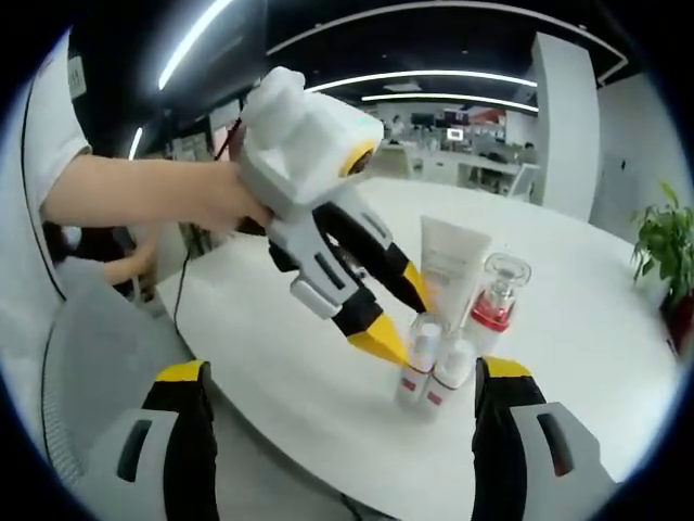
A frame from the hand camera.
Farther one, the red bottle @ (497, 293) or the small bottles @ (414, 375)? small bottles
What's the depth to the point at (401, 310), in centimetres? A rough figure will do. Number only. 35
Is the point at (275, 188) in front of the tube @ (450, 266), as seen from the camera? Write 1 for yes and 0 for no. 1
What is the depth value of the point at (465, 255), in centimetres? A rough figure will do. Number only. 16
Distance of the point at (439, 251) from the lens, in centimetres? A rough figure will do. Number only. 17
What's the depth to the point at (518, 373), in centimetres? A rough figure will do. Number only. 7
